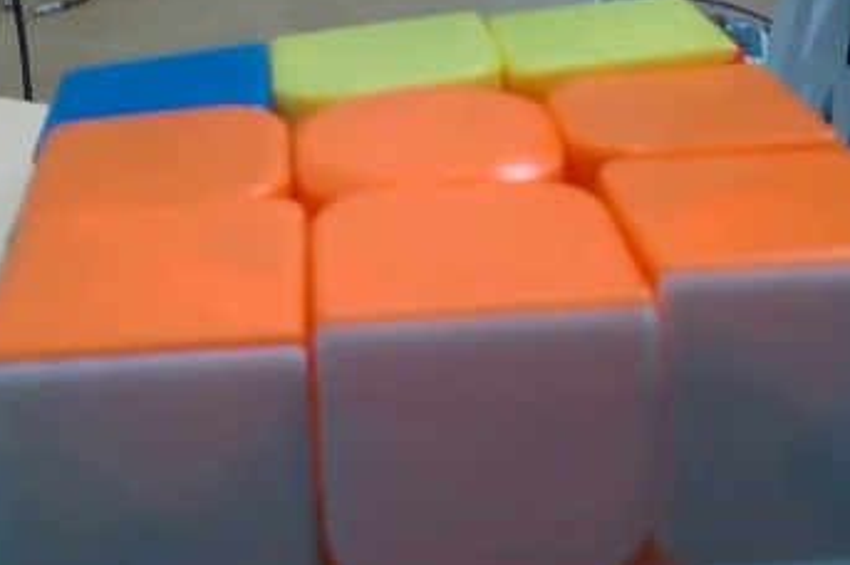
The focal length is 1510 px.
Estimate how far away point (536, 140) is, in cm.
9.7
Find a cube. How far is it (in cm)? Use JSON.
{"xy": [481, 310], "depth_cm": 7.7}
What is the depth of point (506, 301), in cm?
7.7
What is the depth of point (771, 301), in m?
0.078
